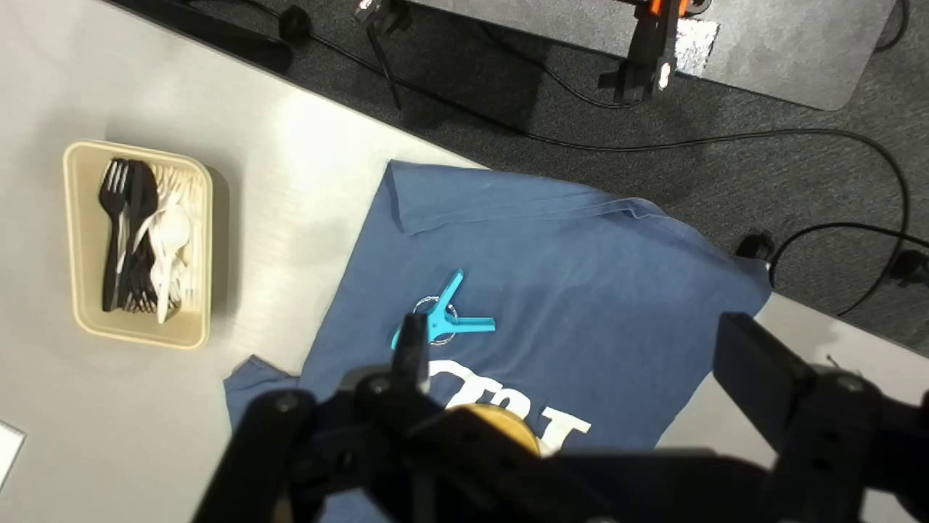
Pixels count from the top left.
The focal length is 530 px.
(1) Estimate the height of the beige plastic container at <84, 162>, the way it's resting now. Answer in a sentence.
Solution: The beige plastic container at <84, 162> rises 2.3 inches from the table.
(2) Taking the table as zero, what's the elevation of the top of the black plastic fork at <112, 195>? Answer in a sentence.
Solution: Measured up from the table, the highest point of the black plastic fork at <112, 195> is at 1.4 inches.
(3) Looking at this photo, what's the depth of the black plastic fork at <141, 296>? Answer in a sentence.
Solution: The black plastic fork at <141, 296> sits 24.5 inches from the camera.
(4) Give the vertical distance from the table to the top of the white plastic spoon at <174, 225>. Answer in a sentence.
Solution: The top of the white plastic spoon at <174, 225> is 1.2 inches above the table.
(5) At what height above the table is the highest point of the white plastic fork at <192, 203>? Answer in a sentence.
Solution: The top of the white plastic fork at <192, 203> is 1.0 inches above the table.
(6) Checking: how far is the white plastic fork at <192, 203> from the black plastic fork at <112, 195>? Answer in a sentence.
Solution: The segment joining the white plastic fork at <192, 203> and the black plastic fork at <112, 195> has a length of 3.3 inches.
